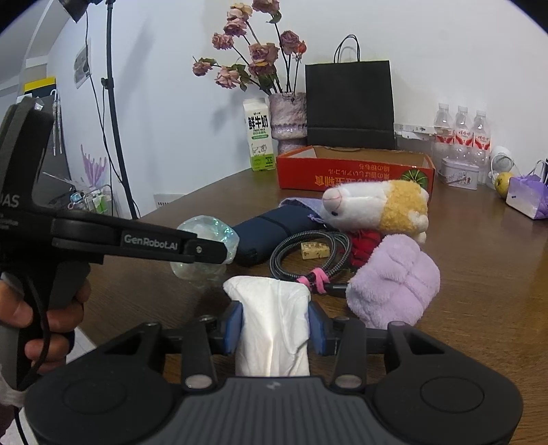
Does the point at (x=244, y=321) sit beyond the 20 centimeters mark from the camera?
No
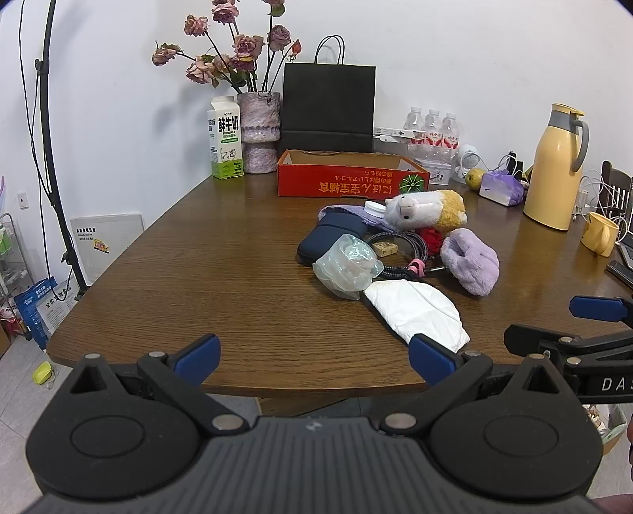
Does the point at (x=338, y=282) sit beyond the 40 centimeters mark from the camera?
No
